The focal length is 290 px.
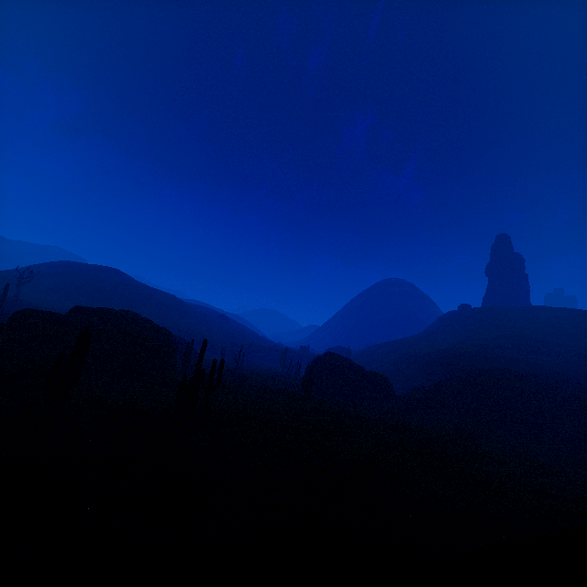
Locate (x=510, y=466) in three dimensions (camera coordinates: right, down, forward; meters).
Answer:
(12.02, 9.58, 16.27)

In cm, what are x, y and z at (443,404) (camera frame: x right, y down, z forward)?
(1556, 1147, 3045)

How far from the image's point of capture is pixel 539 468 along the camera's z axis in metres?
17.0

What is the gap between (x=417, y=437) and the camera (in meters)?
19.3

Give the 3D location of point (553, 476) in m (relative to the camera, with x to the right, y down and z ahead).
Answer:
(13.75, 9.67, 15.52)

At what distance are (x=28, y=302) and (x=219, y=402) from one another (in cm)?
5083

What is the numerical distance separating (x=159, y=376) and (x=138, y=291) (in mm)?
65971

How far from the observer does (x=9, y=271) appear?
72.8 m

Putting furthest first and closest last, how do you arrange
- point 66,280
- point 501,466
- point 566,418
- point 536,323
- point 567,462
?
1. point 66,280
2. point 536,323
3. point 566,418
4. point 567,462
5. point 501,466

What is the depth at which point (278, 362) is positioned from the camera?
3041 inches

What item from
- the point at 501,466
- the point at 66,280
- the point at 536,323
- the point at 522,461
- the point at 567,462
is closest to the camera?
the point at 501,466

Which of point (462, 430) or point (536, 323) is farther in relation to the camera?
point (536, 323)

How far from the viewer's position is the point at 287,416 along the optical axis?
18.8 m

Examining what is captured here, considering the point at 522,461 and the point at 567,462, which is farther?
the point at 567,462

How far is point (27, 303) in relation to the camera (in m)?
49.5

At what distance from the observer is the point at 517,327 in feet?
196

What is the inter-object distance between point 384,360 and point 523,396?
3651 centimetres

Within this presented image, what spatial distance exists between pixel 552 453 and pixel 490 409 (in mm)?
8021

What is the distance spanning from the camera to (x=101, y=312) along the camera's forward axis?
25969 mm

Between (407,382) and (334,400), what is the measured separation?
26.7 m

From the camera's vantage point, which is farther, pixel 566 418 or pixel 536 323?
pixel 536 323

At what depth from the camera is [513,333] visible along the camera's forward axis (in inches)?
2245

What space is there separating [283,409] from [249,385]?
9671mm
